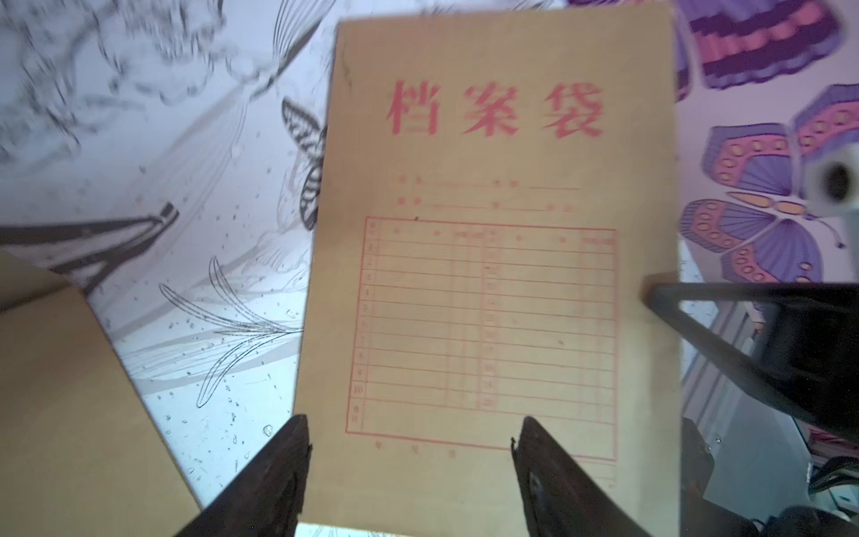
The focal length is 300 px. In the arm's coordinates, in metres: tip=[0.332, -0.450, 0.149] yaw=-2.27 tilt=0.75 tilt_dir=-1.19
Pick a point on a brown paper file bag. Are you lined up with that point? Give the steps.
Brown paper file bag: pixel (499, 202)
Going straight down, the gripper lands at: (343, 374)
Gap right in the picture ≈ 0.093 m
Gap up in the picture ≈ 0.110 m
Picture right, in the arm's axes = (cos(yaw), sin(yaw)) = (cos(-2.27), sin(-2.27)) = (-0.644, -0.765)
Picture up, in the arm's axes = (-sin(yaw), cos(yaw)) = (0.765, -0.644)
Move = gap right × picture right + gap up × picture up = 0.093 × (-0.644, -0.765) + 0.110 × (0.765, -0.644) = (0.024, -0.142) m
Goal = tip + move = (0.332, -0.450) + (0.024, -0.142) = (0.356, -0.592) m
Distance to move = √(0.024² + (-0.142)²) = 0.144 m
Lined up (within 0.02 m)? 0.144 ≥ 0.02, so no
